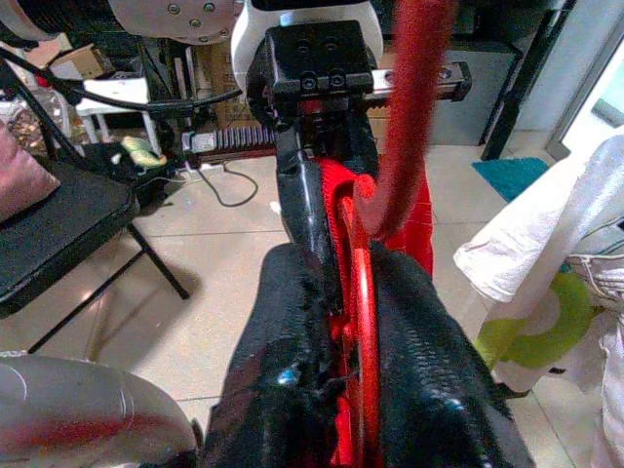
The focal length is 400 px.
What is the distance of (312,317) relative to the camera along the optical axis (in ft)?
0.217

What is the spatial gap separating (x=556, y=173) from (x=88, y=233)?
82.9 cm

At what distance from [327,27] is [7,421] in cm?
28.9

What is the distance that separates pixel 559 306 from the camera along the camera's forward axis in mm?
595

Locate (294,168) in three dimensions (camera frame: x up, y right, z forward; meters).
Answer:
(0.021, -0.006, 0.133)

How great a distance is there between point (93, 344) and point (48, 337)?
4.15 inches

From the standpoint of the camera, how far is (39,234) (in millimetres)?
800

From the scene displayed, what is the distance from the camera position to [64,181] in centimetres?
92.9

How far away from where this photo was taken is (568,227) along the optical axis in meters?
0.416

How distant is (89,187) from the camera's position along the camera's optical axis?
3.012 feet

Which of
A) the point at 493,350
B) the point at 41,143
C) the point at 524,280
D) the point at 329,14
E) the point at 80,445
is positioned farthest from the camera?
the point at 41,143

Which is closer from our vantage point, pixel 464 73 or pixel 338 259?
pixel 338 259

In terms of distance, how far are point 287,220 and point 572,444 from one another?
1.130 m

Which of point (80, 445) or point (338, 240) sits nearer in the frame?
point (338, 240)

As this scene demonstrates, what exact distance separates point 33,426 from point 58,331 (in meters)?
0.979

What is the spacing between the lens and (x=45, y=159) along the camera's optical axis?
994 mm

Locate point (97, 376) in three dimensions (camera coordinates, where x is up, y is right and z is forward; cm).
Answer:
(-11.9, -17.5, 31.9)

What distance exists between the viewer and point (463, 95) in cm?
15.8

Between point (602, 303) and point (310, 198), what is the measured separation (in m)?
0.451

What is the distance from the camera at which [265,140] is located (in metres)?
0.163

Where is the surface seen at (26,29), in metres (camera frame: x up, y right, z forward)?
(0.108, -0.155, 0.212)

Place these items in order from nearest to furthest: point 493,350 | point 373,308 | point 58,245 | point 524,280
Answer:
point 373,308 < point 524,280 < point 493,350 < point 58,245
